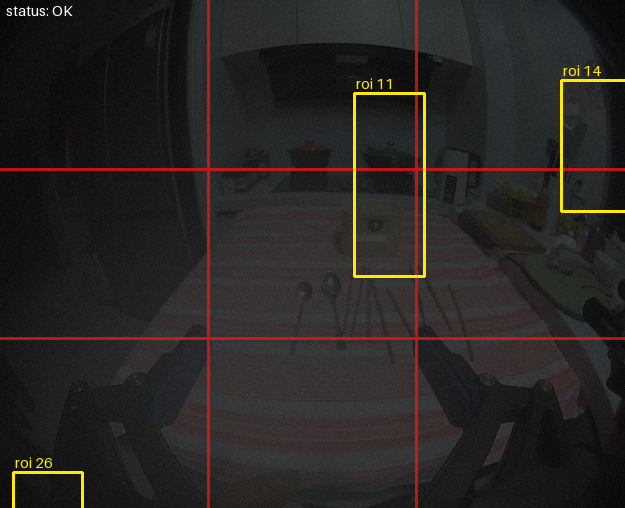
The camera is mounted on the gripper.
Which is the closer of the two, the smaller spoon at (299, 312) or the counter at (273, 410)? counter
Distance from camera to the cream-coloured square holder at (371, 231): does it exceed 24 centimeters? yes
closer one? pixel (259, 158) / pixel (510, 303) pixel (510, 303)
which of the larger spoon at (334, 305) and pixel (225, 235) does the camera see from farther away pixel (225, 235)
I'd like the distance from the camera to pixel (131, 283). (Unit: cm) 121
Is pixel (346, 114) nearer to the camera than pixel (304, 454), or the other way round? pixel (304, 454)
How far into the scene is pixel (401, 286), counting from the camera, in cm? 51
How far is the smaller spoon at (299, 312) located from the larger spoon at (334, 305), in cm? 7
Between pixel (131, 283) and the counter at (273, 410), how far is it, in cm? 143
